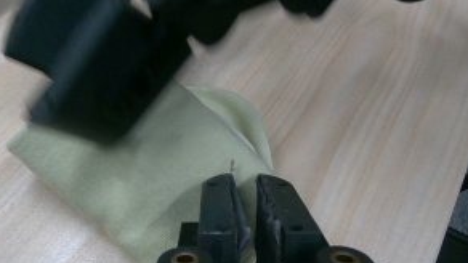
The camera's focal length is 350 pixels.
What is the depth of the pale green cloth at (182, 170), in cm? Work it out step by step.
Physical size ~ 7.2 cm
Opposite edges: (73, 203), (268, 145)
Apparent size = sqrt((268 - 73)**2 + (203 - 145)**2) = 203 px
Distance = focal length * physical size / apparent size = 350 * 7.2 / 203 = 12.4 cm
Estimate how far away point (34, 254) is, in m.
0.12
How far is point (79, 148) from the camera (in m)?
0.12
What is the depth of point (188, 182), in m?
0.10
